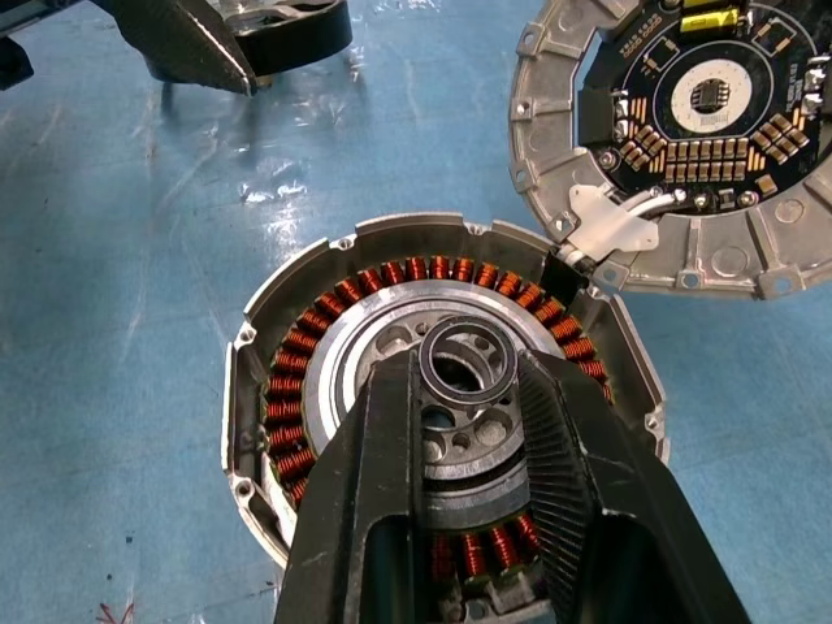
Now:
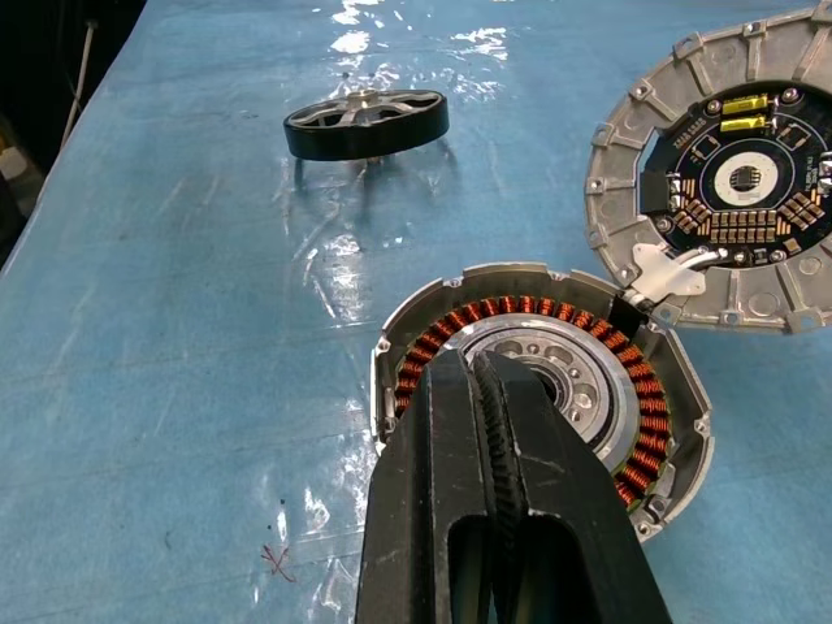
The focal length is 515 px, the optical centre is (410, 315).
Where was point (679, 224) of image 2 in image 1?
[626, 158]
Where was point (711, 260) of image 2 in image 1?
[666, 205]
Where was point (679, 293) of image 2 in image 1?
[626, 248]
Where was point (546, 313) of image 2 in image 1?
[463, 279]
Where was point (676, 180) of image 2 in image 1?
[623, 99]
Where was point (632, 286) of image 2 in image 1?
[568, 241]
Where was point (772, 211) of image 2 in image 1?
[743, 139]
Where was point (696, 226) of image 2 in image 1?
[647, 161]
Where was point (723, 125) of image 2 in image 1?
[684, 23]
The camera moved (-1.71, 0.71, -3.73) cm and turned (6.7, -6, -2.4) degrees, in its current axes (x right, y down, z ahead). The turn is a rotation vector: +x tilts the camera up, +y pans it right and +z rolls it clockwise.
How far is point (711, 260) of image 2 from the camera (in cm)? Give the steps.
Match in image 1: (666, 205)
Lens distortion: small
With the camera's turn undone = (666, 205) rotated by (-6.7, 6, 2.4) degrees = (735, 274)
Shift in x = 735 - 711 = 24 px
Pixels from centre = 735 - 410 = 325 px
Depth = (focal length * move right - pixels from centre * move ahead) / shift = (515 * (-1.71) - 325 * (-3.73)) / 24 = (-880.65 - (-1212.25)) / 24 = 331.6 / 24 = 13.8 cm
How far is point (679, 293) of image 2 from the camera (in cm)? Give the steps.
Match in image 1: (626, 248)
Lens distortion: small
With the camera's turn undone = (626, 248) rotated by (-6.7, 6, 2.4) degrees = (692, 317)
Shift in y = 317 - 293 = 24 px
Pixels from centre = 317 - 315 = 2 px
Depth = (focal length * move down - pixels from centre * move ahead) / shift = (515 * 0.71 - 2 * (-3.73)) / 24 = (365.65 - (-7.46)) / 24 = 373.11 / 24 = 15.5 cm
